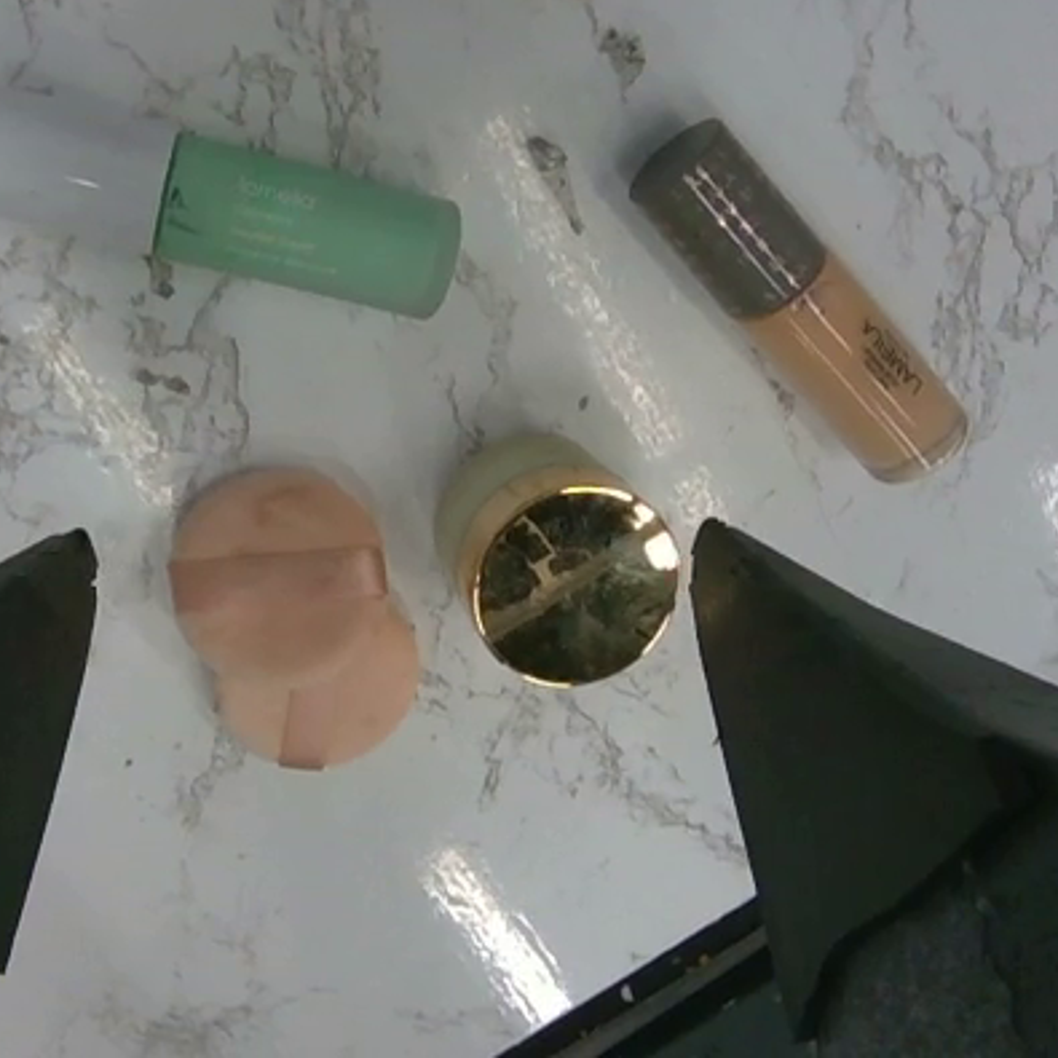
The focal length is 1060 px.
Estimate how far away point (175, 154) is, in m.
0.24
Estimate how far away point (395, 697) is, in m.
0.31
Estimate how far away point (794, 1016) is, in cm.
11.2
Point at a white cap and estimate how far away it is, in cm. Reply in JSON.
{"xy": [68, 167], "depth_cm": 24.0}
